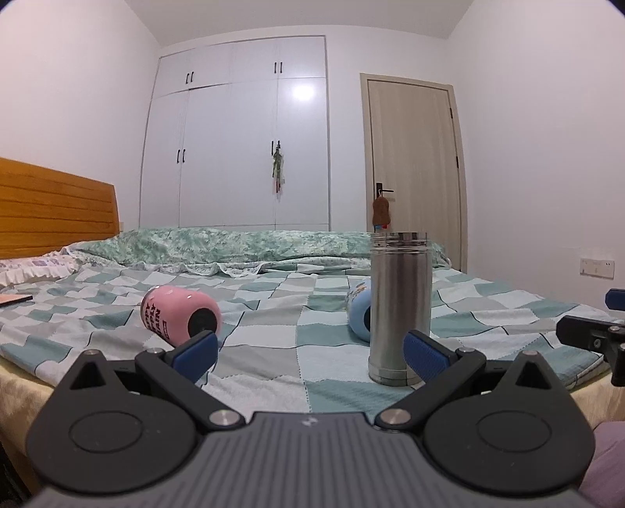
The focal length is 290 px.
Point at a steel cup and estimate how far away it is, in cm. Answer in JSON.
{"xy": [399, 304], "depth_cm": 25.8}
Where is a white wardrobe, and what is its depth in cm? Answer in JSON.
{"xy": [238, 144], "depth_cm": 229.1}
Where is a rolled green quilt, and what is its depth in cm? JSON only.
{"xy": [250, 242], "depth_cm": 123.9}
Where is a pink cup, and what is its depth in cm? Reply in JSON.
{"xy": [179, 315], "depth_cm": 32.2}
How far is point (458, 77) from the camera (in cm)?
215.9
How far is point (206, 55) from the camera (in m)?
2.22
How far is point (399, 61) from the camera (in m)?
2.24
